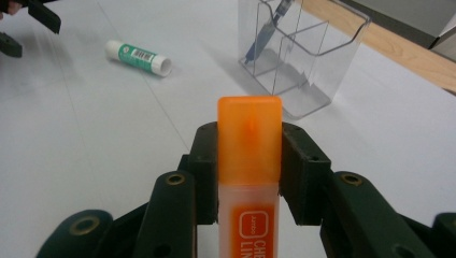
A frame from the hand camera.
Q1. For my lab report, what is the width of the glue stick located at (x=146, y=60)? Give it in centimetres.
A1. The glue stick located at (x=146, y=60): about 2.4 cm.

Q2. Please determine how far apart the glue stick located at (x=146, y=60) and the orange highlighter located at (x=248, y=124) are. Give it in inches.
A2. My estimate is 9.8 in.

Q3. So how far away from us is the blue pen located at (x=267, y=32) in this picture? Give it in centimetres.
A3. 23.5 cm.

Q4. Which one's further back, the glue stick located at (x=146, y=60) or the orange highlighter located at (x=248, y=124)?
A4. It would be the glue stick.

